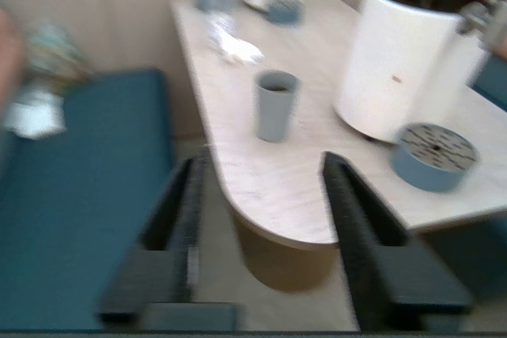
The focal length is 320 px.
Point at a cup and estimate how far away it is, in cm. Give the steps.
Pixel: (275, 106)
Opposite edges: (266, 141), (279, 70)
Size in pixels = sqrt((279 - 266)^2 + (141 - 70)^2) = 72 px
Actual size: about 13.1 cm
Distance = focal length * actual size / size in pixels = 320 * 13.1 / 72 = 58.2 cm
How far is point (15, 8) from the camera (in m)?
1.189
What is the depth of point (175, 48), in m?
1.462
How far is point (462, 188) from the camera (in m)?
0.528
